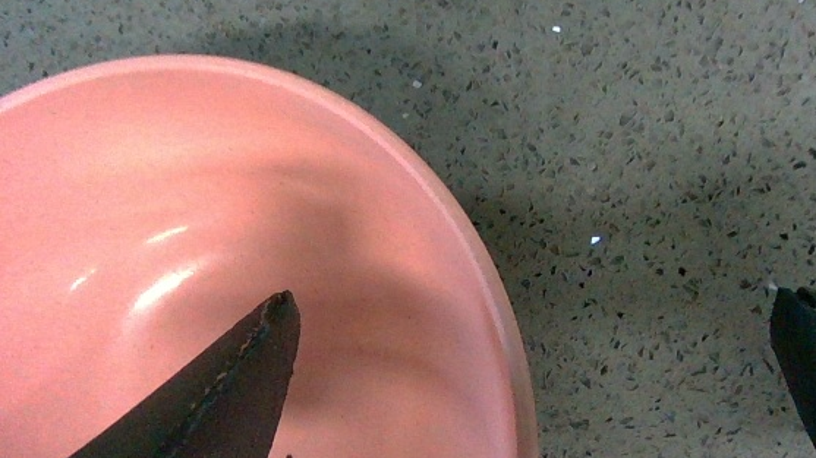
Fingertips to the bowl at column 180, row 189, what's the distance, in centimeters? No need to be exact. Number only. 9
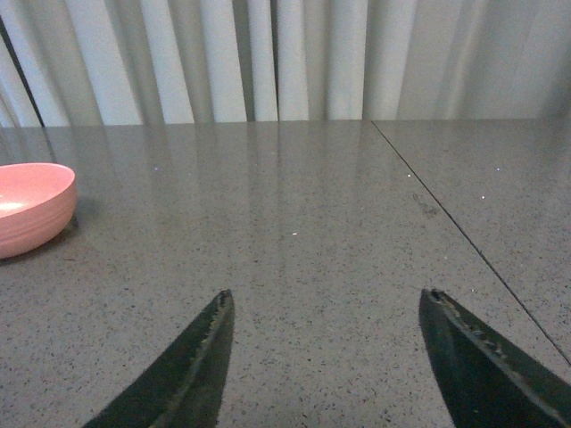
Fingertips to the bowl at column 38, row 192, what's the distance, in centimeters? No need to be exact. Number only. 41
